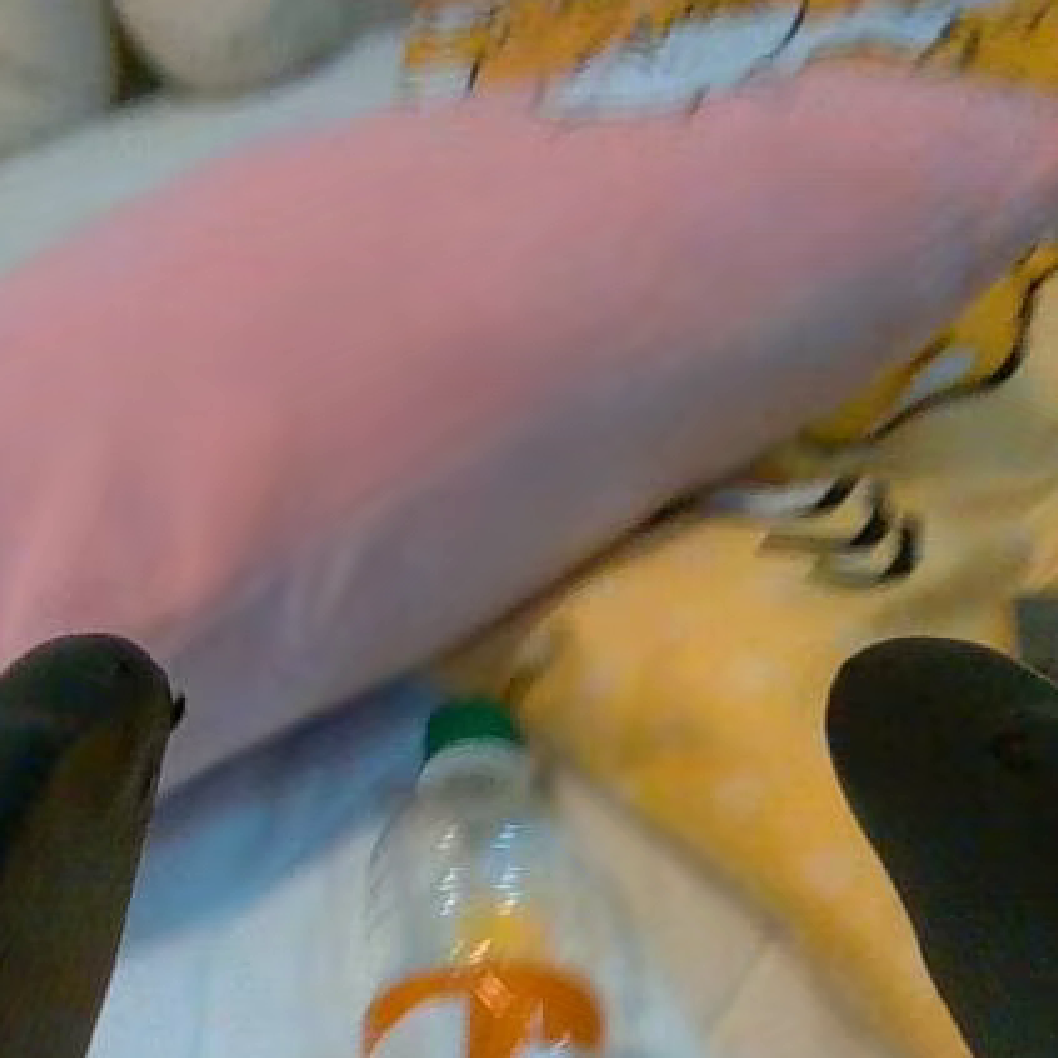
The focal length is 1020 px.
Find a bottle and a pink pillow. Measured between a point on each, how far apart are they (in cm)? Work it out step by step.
Bottle: at (483, 1024), depth ≈ 22.1 cm
Pink pillow: at (333, 396), depth ≈ 24.9 cm
Offset in the image plane ≈ 14.6 cm
Depth offset = 24.9 - 22.1 = 2.8 cm
Straight-line distance = √(offset in the image plane² + depth offset²) = √(14.6² + 2.8²) = 14.9 cm
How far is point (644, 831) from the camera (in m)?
0.272
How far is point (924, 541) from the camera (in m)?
0.305
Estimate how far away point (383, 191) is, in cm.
29.0
